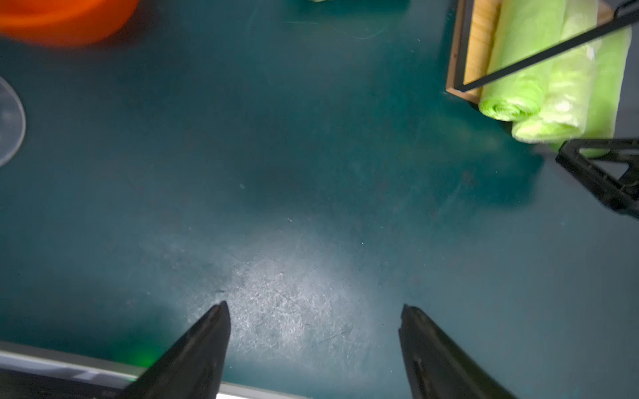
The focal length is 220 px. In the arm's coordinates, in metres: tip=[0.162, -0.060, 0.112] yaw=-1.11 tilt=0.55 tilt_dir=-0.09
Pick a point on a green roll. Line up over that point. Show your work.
Green roll: at (531, 20)
Where the gripper would land: (279, 253)
Offset right in the image ≈ 0.233 m
Offset up in the image ≈ 0.205 m
Image right, in the arm's axes = (cos(yaw), sin(yaw)) = (cos(-1.11), sin(-1.11)) = (0.445, -0.896)
Image up, in the arm's axes = (-sin(yaw), cos(yaw)) = (0.896, 0.445)
Move = offset right × image right + offset up × image up = 0.233 × (0.445, -0.896) + 0.205 × (0.896, 0.445) = (0.287, -0.118) m
Goal = tip + move = (0.162, -0.060) + (0.287, -0.118) = (0.449, -0.178) m
Distance to move = √(0.287² + (-0.118)²) = 0.310 m
Lined up already (within 0.02 m)? 0.310 ≥ 0.02, so no
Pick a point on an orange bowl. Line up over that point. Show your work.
Orange bowl: at (96, 14)
Where the gripper would land: (279, 253)
Offset right in the image ≈ -0.104 m
Offset up in the image ≈ 0.140 m
Image right, in the arm's axes = (cos(yaw), sin(yaw)) = (cos(-1.11), sin(-1.11)) = (0.445, -0.896)
Image up, in the arm's axes = (-sin(yaw), cos(yaw)) = (0.896, 0.445)
Move = offset right × image right + offset up × image up = -0.104 × (0.445, -0.896) + 0.140 × (0.896, 0.445) = (0.079, 0.155) m
Goal = tip + move = (0.162, -0.060) + (0.079, 0.155) = (0.241, 0.095) m
Distance to move = √(0.079² + 0.155²) = 0.174 m
Lined up already (within 0.02 m)? 0.174 ≥ 0.02, so no
